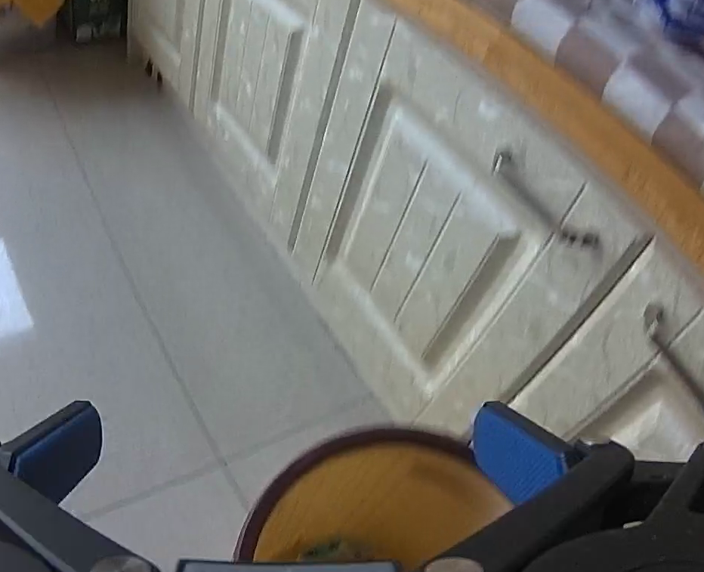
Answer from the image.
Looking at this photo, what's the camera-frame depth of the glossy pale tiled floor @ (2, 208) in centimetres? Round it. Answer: 78 cm
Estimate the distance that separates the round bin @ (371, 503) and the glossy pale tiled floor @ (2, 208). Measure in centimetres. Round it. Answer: 72 cm
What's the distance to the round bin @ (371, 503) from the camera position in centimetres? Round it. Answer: 51 cm
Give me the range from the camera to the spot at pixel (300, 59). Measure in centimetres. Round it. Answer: 62 cm
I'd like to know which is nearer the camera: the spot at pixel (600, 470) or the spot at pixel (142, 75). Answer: the spot at pixel (600, 470)
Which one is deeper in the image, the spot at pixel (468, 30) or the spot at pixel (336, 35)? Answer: the spot at pixel (336, 35)
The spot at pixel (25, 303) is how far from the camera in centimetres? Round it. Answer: 69 cm
